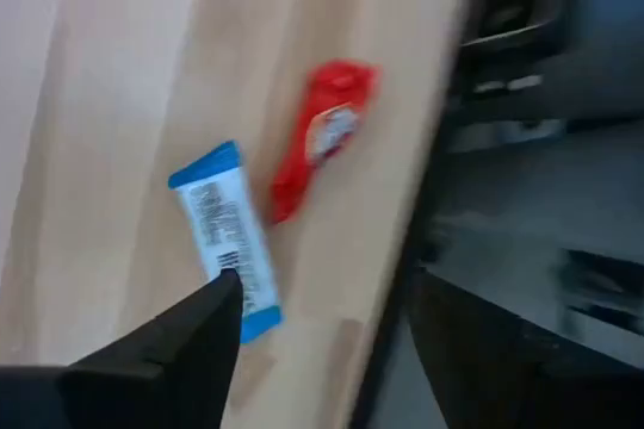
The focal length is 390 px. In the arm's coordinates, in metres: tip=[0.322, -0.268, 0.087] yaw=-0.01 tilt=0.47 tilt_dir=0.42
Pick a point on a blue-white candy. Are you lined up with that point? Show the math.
Blue-white candy: at (224, 257)
Spot straight below the gripper: (240, 234)
Error right in the image: about -0.007 m
Error up in the image: about -0.011 m
Image right, in the arm's axes = (cos(yaw), sin(yaw)) = (cos(-0.01), sin(-0.01)) = (1.000, -0.010)
Image up, in the arm's axes = (-sin(yaw), cos(yaw)) = (0.010, 1.000)
Move = error right * image right + error up * image up = -0.007 * (1.000, -0.010) + (-0.011) * (0.010, 1.000) = (-0.007, -0.011) m
Goal = tip + move = (0.322, -0.268) + (-0.007, -0.011) = (0.315, -0.279) m
Length of the move = sqrt((-0.007)^2 + (-0.011)^2) = 0.013 m
Lined up (within 0.02 m)? 0.013 < 0.02, so yes
